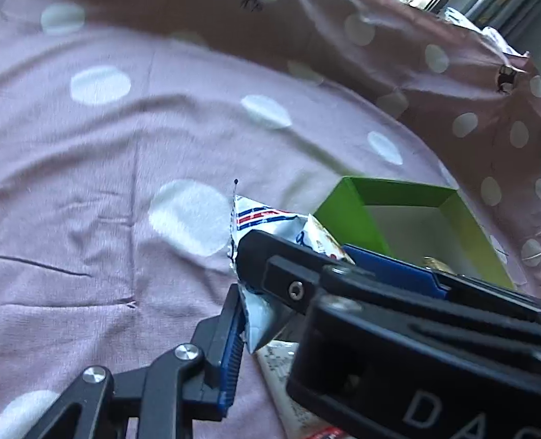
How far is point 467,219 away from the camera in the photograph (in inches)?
12.18

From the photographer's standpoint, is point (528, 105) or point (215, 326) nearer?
point (215, 326)

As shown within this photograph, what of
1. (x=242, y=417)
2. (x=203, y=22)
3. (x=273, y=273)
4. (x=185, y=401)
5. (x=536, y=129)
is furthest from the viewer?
(x=536, y=129)

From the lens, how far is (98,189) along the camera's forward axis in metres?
0.207

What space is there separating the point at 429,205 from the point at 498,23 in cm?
124.9

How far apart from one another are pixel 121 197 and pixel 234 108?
17.9 centimetres

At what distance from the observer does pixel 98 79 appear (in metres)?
0.266

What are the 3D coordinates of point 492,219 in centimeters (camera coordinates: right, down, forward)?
(51.0, 0.1, 58.8)

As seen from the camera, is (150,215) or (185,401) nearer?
(185,401)

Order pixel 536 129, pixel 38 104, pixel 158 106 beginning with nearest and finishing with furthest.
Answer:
pixel 38 104 < pixel 158 106 < pixel 536 129

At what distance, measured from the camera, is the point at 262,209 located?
5.19 inches

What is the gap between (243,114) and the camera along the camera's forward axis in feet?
1.106

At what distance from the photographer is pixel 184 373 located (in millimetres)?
71

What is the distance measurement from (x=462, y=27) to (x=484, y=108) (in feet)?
0.686

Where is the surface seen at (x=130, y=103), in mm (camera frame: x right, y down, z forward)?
(-139, -113, 269)

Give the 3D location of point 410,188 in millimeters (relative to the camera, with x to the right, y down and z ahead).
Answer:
(132, -30, 274)

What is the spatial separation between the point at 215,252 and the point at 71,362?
0.126 m

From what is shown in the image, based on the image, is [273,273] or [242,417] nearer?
[273,273]

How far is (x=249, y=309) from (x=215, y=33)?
0.469 meters

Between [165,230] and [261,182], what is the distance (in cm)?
10.8

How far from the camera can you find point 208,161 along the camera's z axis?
27.3 cm

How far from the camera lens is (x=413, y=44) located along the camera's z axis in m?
0.526

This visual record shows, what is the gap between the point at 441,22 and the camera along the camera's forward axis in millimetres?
530
